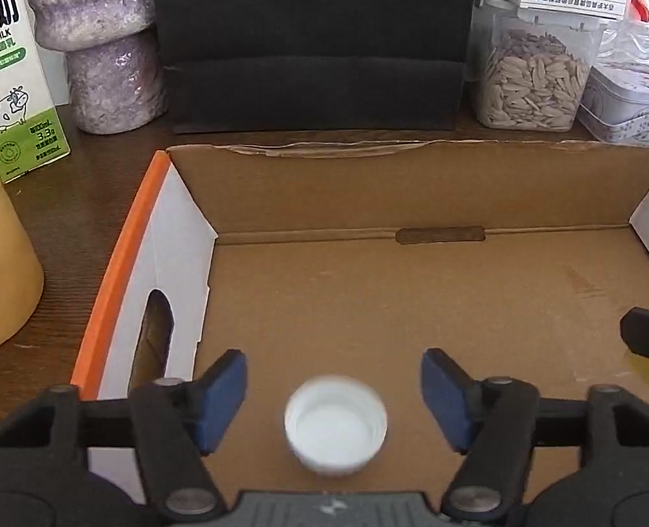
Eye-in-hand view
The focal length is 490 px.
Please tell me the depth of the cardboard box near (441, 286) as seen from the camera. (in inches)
Looks like 10.6 in.
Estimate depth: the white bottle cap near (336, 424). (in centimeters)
About 19.5 cm from the camera.
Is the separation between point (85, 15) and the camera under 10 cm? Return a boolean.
false
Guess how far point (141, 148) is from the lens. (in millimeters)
It's 388 mm away.
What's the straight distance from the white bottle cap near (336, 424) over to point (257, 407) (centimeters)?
I'd say 4.4 cm.
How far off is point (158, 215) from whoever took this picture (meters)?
Estimated at 0.226 m.
